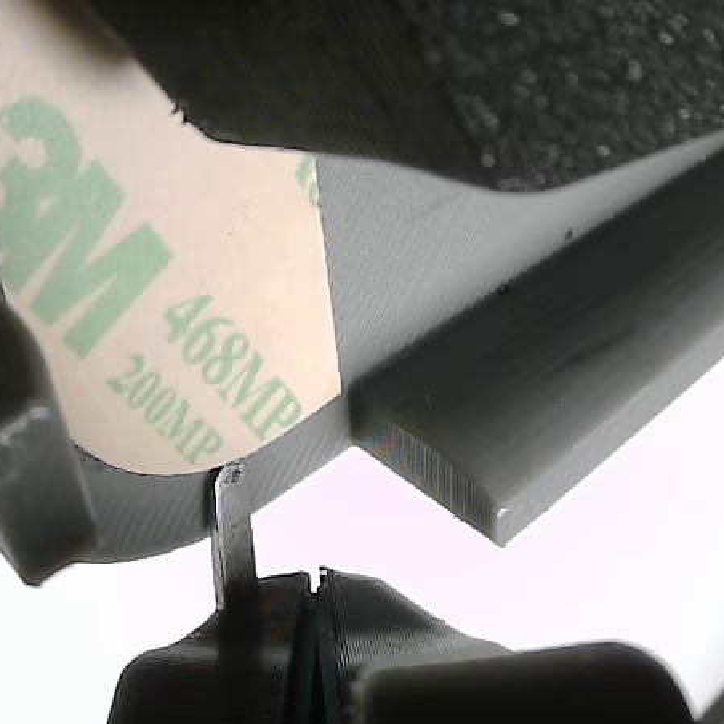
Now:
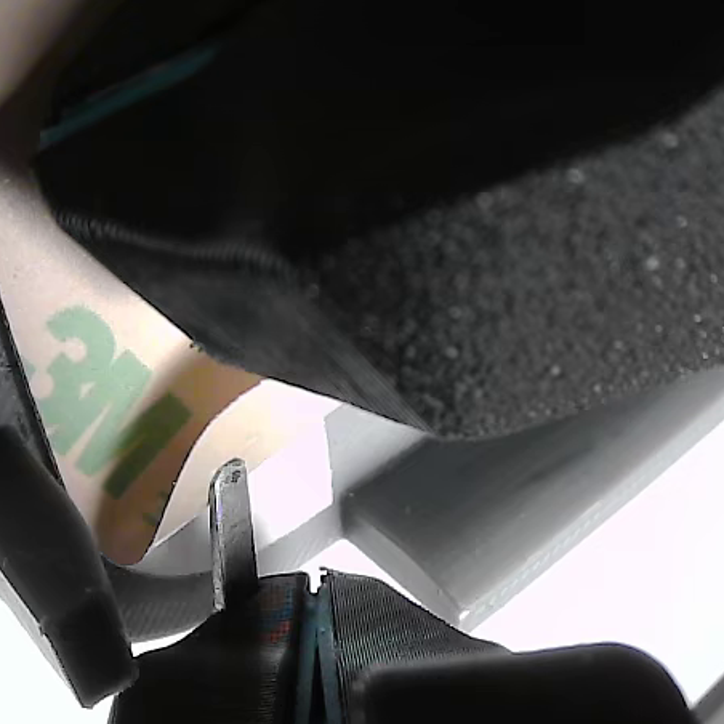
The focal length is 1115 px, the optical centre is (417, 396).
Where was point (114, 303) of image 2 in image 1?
[80, 95]
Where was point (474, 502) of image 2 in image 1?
[506, 388]
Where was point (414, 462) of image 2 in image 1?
[433, 348]
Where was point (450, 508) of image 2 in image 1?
[479, 395]
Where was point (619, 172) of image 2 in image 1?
out of view
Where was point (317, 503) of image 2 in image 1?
[323, 393]
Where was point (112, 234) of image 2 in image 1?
out of view
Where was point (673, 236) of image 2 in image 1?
out of view
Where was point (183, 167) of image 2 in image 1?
out of view
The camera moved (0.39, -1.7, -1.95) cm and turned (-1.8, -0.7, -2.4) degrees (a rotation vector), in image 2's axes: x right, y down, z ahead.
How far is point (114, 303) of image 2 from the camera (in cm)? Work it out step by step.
In image 1: (80, 95)
Lens distortion: too large to triangulate
Estimated depth ≈ 9.3 cm
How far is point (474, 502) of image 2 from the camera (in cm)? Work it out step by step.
In image 1: (506, 388)
Lens distortion: small
Without the rotation = (506, 388) rotated by (1.8, 0.7, 2.4) degrees = (521, 357)
Disparity in y = 357 - 502 = -145 px
Pixels from centre = 357 - 396 = -39 px
Depth = (focal length * move down - pixels from centre * move ahead) / disparity = (1115 * (-1.7) - (-39) * (-1.95)) / (-145) = (-1895.5 - 76.05) / (-145) = -1971.55 / (-145) = 13.6 cm
